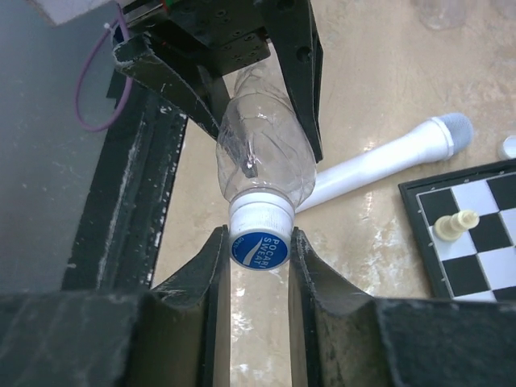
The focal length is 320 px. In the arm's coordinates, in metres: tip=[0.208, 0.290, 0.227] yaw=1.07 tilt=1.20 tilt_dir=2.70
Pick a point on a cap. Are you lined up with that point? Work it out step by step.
Cap: at (260, 215)
Going straight down, the gripper lands at: (261, 236)
Offset right in the picture ≈ 0.002 m
Offset up in the picture ≈ 0.006 m
Picture right, in the arm's axes = (cos(yaw), sin(yaw)) = (cos(1.07), sin(1.07)) = (0.480, 0.877)
Picture up, in the arm's axes = (-sin(yaw), cos(yaw)) = (-0.877, 0.480)
Move = offset right × picture right + offset up × picture up = 0.002 × (0.480, 0.877) + 0.006 × (-0.877, 0.480) = (-0.004, 0.005) m
New position = tip + move = (0.208, 0.290) + (-0.004, 0.005) = (0.204, 0.295) m
Distance to move = √((-0.004)² + 0.005²) = 0.006 m
Lined up (within 0.02 m)? 0.006 < 0.02, so yes
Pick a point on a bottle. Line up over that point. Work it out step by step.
Bottle: at (266, 161)
Going straight down, the gripper lands at: (261, 236)
Offset right in the picture ≈ 0.003 m
Offset up in the picture ≈ 0.037 m
Picture right, in the arm's axes = (cos(yaw), sin(yaw)) = (cos(1.07), sin(1.07)) = (0.480, 0.877)
Picture up, in the arm's axes = (-sin(yaw), cos(yaw)) = (-0.877, 0.480)
Move = offset right × picture right + offset up × picture up = 0.003 × (0.480, 0.877) + 0.037 × (-0.877, 0.480) = (-0.031, 0.020) m
New position = tip + move = (0.208, 0.290) + (-0.031, 0.020) = (0.177, 0.310) m
Distance to move = √((-0.031)² + 0.020²) = 0.037 m
Lined up before the move (within 0.02 m)? 0.037 ≥ 0.02, so no
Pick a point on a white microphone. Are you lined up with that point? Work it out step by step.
White microphone: at (441, 136)
Going straight down, the gripper lands at: (261, 236)
Offset right in the picture ≈ 0.158 m
Offset up in the picture ≈ 0.130 m
Picture right, in the arm's axes = (cos(yaw), sin(yaw)) = (cos(1.07), sin(1.07)) = (0.480, 0.877)
Picture up, in the arm's axes = (-sin(yaw), cos(yaw)) = (-0.877, 0.480)
Move = offset right × picture right + offset up × picture up = 0.158 × (0.480, 0.877) + 0.130 × (-0.877, 0.480) = (-0.038, 0.201) m
New position = tip + move = (0.208, 0.290) + (-0.038, 0.201) = (0.170, 0.491) m
Distance to move = √((-0.038)² + 0.201²) = 0.205 m
Lined up (within 0.02 m)? 0.205 ≥ 0.02, so no
